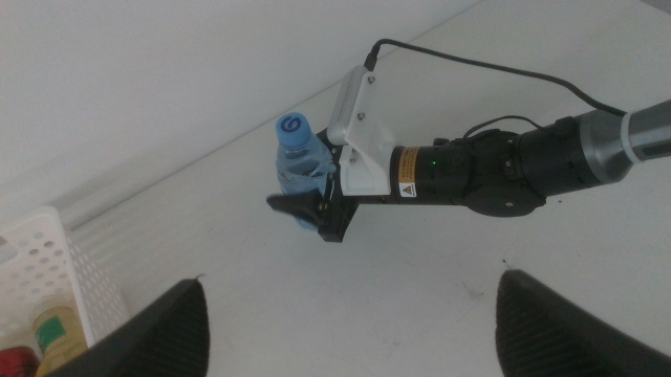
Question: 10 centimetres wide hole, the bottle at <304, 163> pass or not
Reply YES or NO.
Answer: YES.

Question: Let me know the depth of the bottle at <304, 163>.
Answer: 0.448 metres, roughly.

